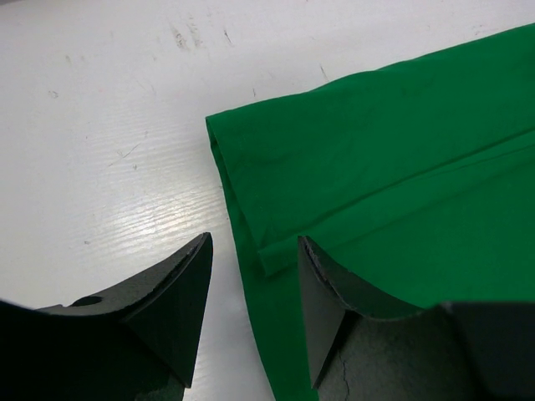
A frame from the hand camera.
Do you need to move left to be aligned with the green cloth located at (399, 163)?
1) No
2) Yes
1) No
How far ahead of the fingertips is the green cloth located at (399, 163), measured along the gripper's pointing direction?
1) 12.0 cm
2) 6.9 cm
1) 12.0 cm
